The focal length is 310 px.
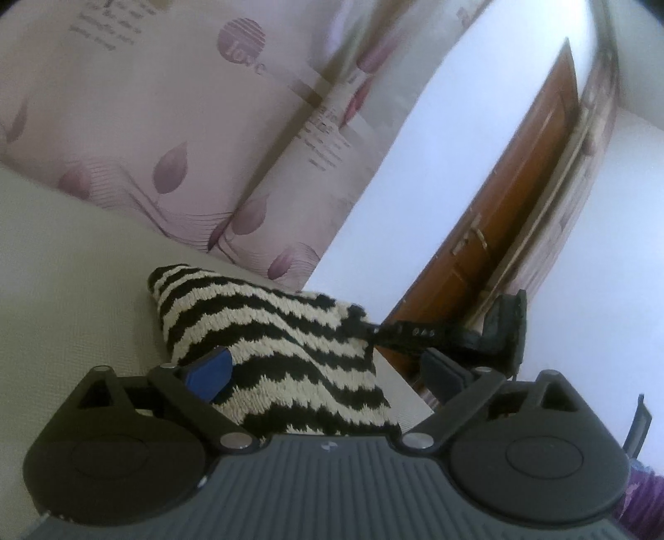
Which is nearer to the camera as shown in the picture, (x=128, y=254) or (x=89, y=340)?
(x=89, y=340)

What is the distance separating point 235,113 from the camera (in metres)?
0.426

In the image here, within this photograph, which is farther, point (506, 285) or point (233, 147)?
point (506, 285)

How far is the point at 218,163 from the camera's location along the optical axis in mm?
461

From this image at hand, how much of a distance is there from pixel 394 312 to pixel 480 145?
611mm

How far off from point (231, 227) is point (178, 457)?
508 mm

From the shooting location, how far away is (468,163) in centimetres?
79.1

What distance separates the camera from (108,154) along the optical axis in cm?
34.9

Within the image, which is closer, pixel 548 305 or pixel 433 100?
pixel 433 100

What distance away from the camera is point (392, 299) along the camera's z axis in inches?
38.04

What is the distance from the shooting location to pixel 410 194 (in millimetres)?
739

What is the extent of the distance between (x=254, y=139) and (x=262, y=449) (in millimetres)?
500

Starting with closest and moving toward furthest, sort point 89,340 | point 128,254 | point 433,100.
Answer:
point 89,340 → point 128,254 → point 433,100

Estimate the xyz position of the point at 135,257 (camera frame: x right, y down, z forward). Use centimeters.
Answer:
(-25.1, -2.3, 35.8)

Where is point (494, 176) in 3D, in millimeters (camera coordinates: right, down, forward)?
(584, -337, 902)

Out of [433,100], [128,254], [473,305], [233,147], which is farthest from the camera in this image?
[473,305]

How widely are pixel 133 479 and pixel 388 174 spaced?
70.2cm

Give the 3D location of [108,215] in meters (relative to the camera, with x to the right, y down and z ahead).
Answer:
(-0.331, -0.091, 0.386)

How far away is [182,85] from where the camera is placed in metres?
0.354

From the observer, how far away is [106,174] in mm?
365

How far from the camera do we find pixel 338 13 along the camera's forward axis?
1.272 ft

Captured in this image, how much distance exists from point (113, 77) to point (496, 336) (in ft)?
1.816

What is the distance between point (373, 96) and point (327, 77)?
0.319ft
